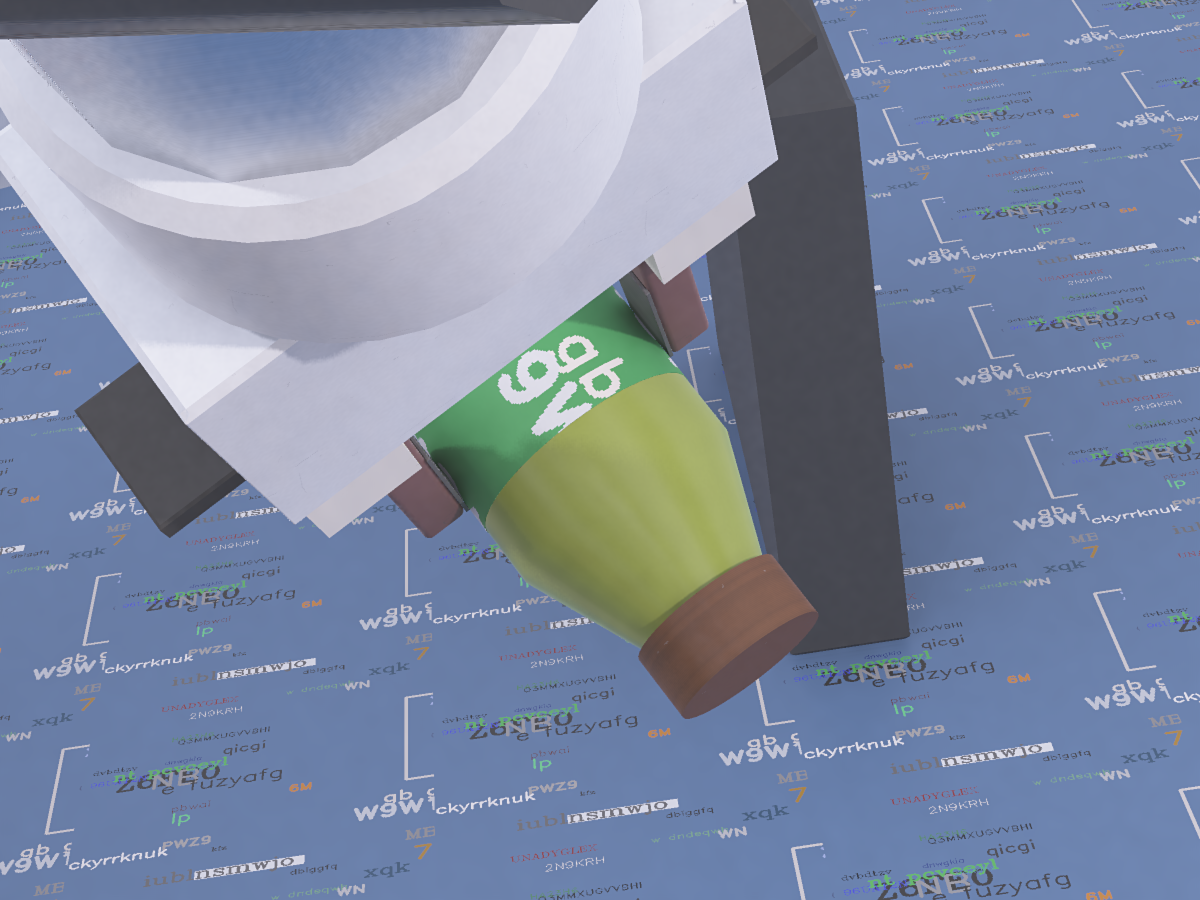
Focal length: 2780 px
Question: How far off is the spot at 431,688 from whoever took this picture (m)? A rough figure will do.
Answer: 2.0

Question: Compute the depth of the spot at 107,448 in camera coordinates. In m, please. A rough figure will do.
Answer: 0.4

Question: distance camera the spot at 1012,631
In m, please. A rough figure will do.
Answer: 2.0

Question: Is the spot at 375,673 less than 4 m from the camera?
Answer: Yes

